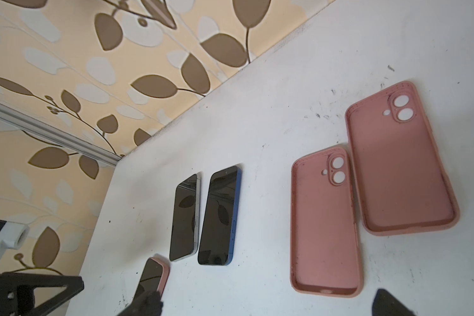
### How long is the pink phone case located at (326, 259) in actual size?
I'd guess 6.1 in.

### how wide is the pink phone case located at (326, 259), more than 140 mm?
nope

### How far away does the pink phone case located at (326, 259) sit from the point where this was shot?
I'd say 8.8 in.

